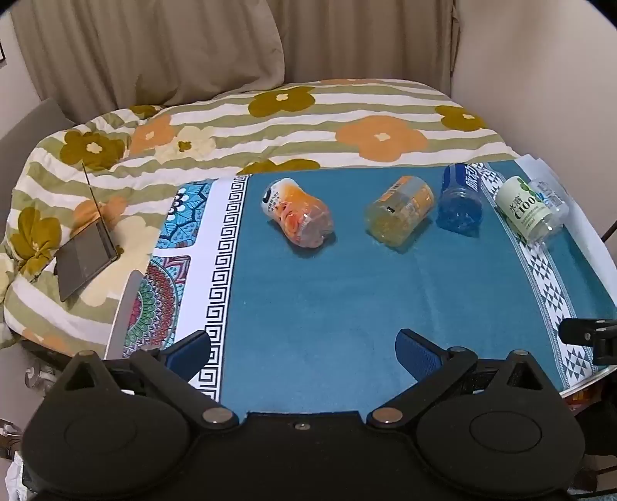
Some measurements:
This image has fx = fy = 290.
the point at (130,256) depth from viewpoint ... 63.4 cm.
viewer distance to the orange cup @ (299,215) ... 31.9 cm.
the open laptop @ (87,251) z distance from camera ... 65.5 cm.
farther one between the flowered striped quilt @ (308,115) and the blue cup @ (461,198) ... The flowered striped quilt.
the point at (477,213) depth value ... 31.6 cm.
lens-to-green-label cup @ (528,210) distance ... 30.1 cm.
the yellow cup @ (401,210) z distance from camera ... 30.7 cm.
